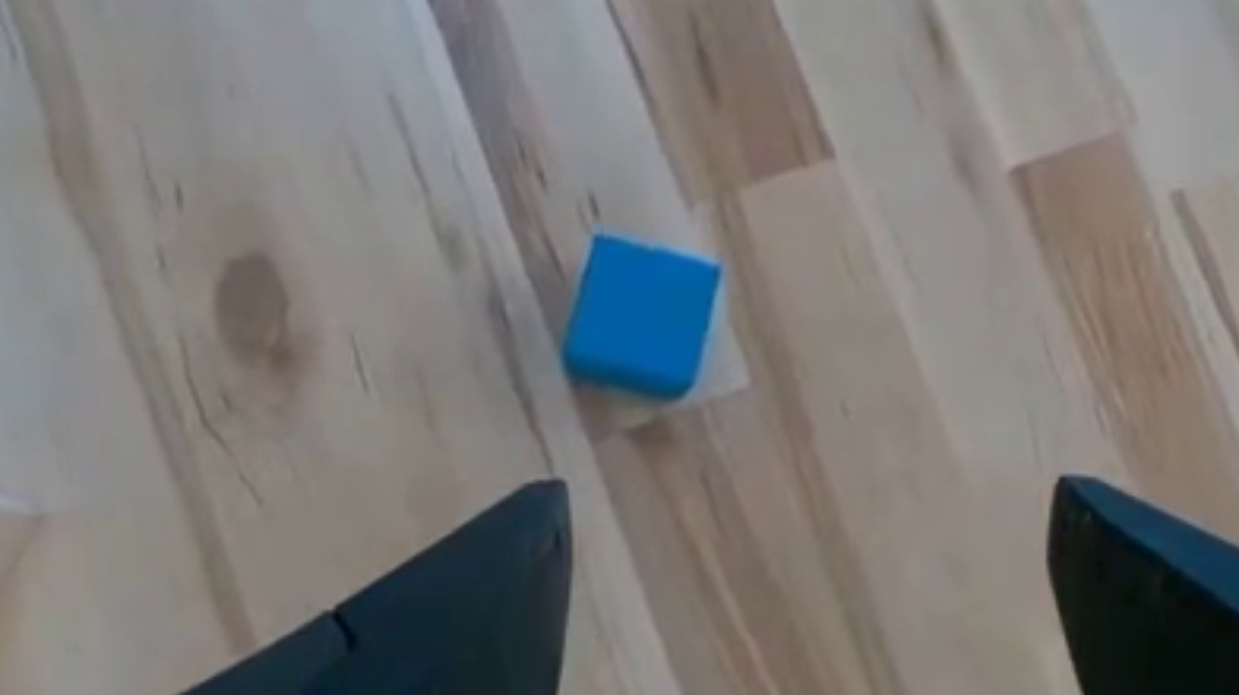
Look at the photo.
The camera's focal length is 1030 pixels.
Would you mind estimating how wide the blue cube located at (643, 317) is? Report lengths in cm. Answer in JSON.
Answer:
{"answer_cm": 3.0}
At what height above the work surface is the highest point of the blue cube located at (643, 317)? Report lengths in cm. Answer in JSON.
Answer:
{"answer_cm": 3.0}
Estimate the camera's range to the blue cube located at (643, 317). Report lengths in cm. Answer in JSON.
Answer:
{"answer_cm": 23.5}
